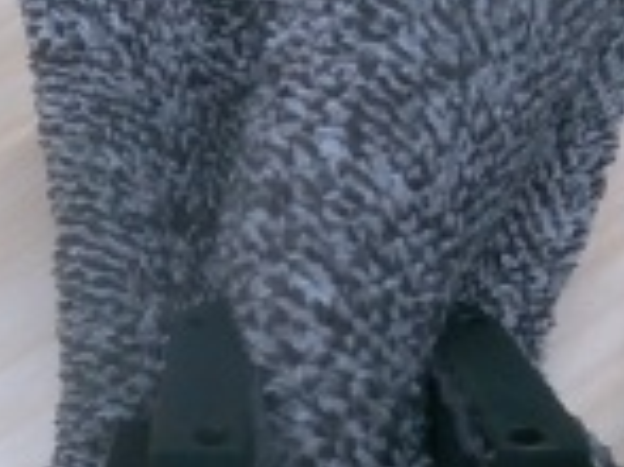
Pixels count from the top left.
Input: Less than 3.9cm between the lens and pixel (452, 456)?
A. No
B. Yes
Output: A
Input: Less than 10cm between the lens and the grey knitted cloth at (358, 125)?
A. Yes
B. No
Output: A
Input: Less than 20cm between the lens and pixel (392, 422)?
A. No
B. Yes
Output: B
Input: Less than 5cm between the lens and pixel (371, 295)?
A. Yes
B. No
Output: B
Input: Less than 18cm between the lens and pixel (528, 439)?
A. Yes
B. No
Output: A
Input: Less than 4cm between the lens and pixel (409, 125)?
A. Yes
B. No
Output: B
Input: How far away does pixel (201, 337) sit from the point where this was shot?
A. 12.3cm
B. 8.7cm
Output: B
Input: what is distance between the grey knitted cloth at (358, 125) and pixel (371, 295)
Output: 1.6cm
